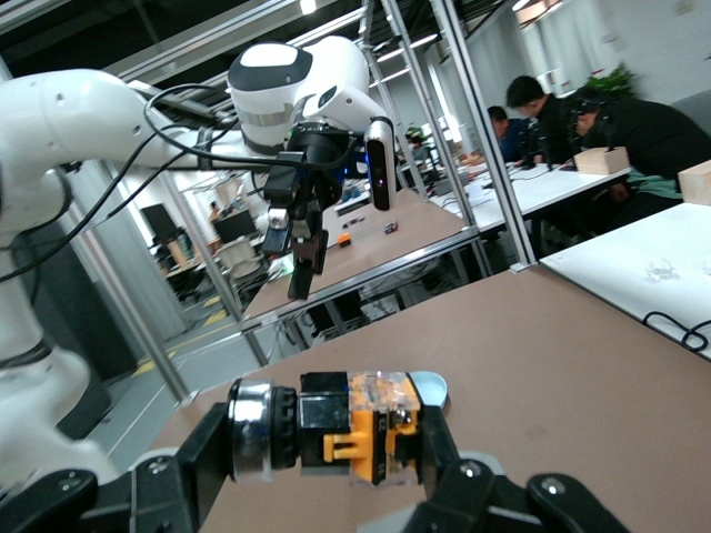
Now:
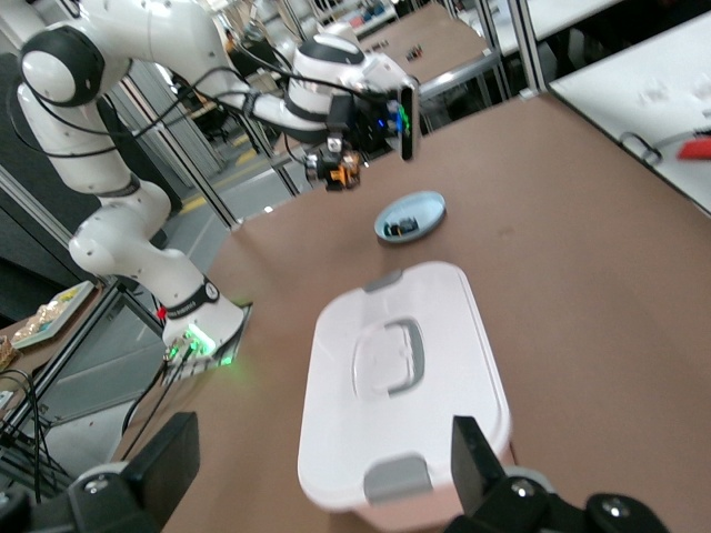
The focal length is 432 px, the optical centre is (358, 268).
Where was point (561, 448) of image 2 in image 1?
out of view
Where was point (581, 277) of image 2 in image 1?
[675, 514]
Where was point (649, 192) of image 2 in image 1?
out of view
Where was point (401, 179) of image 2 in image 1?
[386, 354]
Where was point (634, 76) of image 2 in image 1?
[630, 254]
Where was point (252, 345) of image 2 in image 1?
out of view
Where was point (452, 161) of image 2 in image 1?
[447, 335]
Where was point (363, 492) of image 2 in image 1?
out of view
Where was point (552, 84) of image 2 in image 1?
[542, 260]
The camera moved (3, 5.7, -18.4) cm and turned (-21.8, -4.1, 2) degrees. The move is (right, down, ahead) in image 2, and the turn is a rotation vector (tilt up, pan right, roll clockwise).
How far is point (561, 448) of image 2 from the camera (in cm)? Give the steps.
In image 1: out of view, so can't triangulate
Depth ≈ 51.1 cm
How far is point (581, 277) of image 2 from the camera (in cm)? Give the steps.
In image 1: (675, 514)
Lens distortion: small
Without the rotation = (675, 514) rotated by (21.8, 4.1, -2) degrees = (687, 324)
Shift in x = 687 - 581 = 106 px
Pixels from centre = 687 - 358 = 329 px
Depth = (focal length * move right - pixels from centre * move ahead) / shift = (432 * 3 - 329 * (-18.4)) / 106 = (1296 - (-6053.6)) / 106 = 7349.6 / 106 = 69.3 cm
